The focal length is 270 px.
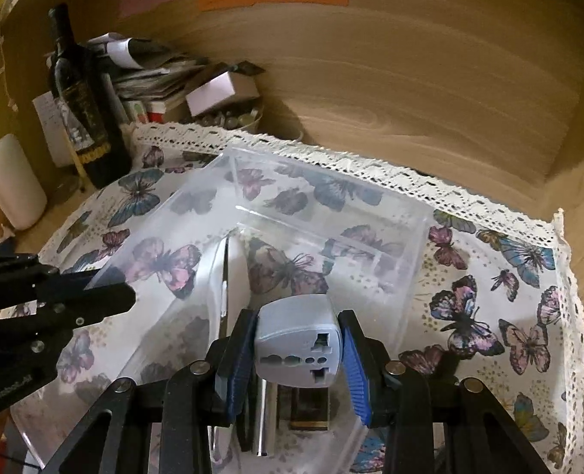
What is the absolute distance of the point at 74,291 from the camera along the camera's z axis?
10.2 cm

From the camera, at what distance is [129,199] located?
0.27 meters

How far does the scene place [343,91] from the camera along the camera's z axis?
302 millimetres

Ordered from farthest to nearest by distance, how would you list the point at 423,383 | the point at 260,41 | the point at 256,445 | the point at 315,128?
the point at 315,128 → the point at 260,41 → the point at 256,445 → the point at 423,383

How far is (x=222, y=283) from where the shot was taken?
15.9cm

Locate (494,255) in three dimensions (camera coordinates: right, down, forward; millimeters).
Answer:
(214, 16, 221)

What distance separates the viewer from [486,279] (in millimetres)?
203

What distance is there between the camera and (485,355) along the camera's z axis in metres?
0.16

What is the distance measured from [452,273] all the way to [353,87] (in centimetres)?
24.8

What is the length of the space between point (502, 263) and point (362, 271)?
0.17m

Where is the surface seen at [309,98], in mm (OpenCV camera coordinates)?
(23, -188, 326)

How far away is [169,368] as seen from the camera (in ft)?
0.51

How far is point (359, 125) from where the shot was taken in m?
0.33

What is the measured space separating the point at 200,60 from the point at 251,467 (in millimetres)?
453

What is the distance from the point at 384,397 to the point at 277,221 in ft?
0.65

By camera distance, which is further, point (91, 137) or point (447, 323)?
point (91, 137)

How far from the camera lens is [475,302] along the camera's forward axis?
0.19 m

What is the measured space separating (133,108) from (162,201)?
15.3 centimetres

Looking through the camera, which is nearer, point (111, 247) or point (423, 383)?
point (423, 383)

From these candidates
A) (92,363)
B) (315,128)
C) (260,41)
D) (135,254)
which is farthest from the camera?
(315,128)

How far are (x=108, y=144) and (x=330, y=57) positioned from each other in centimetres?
30.9

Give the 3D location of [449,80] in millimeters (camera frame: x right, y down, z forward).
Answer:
(185, -191, 234)
